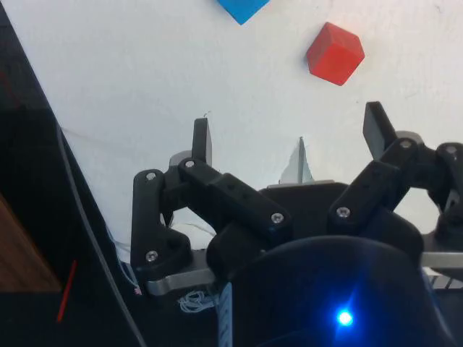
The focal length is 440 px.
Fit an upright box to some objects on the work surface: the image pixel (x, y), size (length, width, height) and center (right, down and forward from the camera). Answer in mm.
red cube: [336, 53], [52, 50, 52], [130, -155, 563] mm

